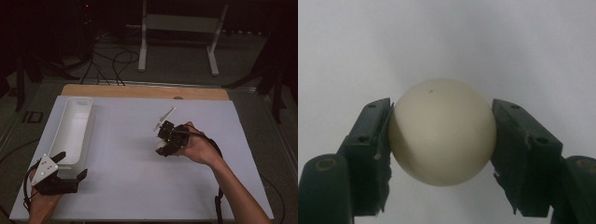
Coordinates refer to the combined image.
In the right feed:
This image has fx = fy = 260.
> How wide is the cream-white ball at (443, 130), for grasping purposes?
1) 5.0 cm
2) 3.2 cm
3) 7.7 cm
2
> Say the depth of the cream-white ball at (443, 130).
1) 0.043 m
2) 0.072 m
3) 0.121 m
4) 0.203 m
2
